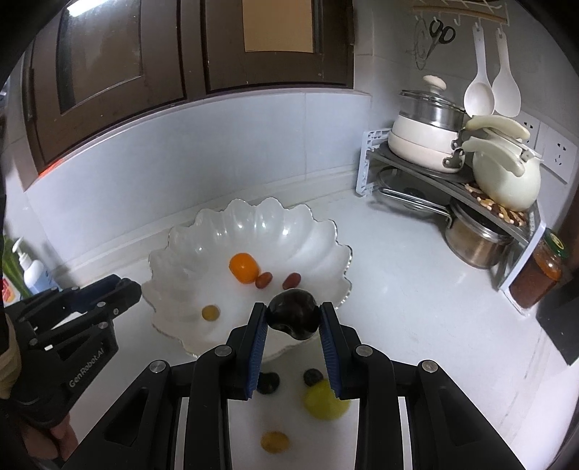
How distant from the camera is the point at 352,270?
349 millimetres

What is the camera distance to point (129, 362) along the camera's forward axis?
0.225 metres

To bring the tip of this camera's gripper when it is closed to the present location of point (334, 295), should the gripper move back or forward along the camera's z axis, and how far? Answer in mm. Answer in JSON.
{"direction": "forward", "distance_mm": 126}

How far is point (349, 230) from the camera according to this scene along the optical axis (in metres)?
0.426

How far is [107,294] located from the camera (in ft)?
0.384

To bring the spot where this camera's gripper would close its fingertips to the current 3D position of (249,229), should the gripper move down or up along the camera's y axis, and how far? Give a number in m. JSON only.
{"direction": "up", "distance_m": 0.071}

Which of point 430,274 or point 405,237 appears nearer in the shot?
point 430,274

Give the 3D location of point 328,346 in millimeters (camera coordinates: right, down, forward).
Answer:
(15, 42, 90)

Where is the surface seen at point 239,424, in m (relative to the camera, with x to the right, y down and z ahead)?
(-0.059, 0.194, 0.184)

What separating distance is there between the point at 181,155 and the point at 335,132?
1.069 feet

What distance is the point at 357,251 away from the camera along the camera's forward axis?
0.382 m

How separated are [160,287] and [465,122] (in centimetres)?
59.1

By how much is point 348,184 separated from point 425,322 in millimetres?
385

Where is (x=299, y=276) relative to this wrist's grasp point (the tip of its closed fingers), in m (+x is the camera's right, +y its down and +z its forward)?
(0.009, 0.003, 0.187)

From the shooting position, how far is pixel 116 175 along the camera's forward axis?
0.913ft

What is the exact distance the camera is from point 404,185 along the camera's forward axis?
1.745 feet

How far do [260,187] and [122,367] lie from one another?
41.5 centimetres

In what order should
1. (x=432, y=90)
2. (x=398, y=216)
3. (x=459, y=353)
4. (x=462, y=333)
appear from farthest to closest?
(x=398, y=216), (x=432, y=90), (x=462, y=333), (x=459, y=353)

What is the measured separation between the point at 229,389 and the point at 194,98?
1.485 ft

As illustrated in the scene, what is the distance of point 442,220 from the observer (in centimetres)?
45.4

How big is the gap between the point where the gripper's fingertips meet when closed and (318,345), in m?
0.158

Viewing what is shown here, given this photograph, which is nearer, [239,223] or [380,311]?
[380,311]

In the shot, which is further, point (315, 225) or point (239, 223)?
point (239, 223)

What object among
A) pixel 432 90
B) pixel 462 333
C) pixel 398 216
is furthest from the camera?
pixel 398 216

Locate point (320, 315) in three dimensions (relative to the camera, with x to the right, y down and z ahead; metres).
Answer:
(0.015, 0.035, 0.113)

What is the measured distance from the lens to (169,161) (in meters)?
0.322

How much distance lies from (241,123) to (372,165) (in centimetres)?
30.2
